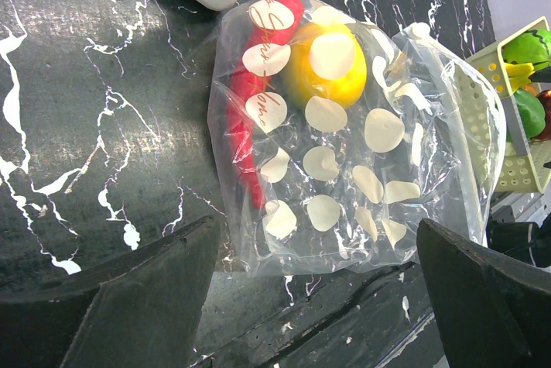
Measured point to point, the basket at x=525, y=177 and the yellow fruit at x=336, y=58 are 0.366m apart.
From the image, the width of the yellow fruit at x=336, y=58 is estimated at 0.050m.
